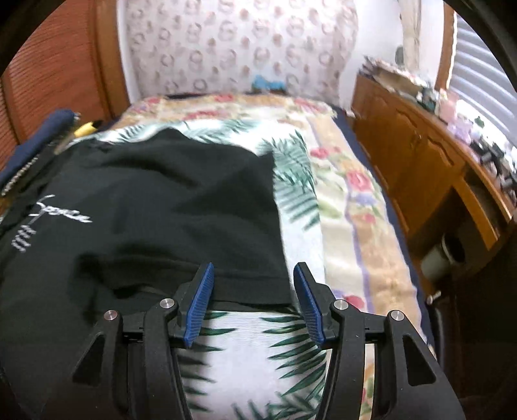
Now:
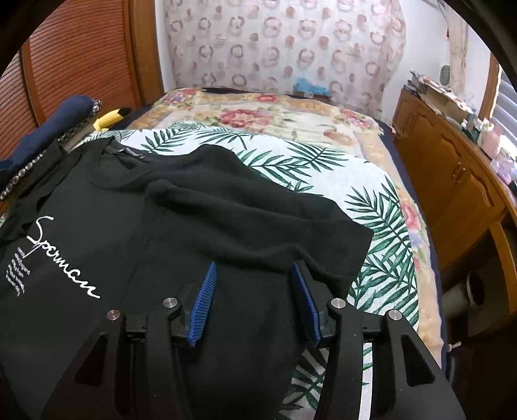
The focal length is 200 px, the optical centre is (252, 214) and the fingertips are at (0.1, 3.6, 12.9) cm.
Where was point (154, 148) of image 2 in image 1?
[126, 139]
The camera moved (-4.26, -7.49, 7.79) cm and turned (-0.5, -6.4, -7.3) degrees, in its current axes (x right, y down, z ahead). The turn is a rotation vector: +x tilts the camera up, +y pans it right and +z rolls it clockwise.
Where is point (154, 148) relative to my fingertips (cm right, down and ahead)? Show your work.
Match in image 1: (126, 139)
Lens distortion: too large to triangulate
Depth by eye ≈ 23.2 cm
Right of the camera ≈ -13.0 cm
Down from the camera ≈ -8.8 cm
Offset = (right, down, depth) - fingertips = (-13.0, -8.8, 23.2) - (0.1, 3.6, 12.9) = (-13.1, -12.4, 10.3) cm
Between the fingers? no
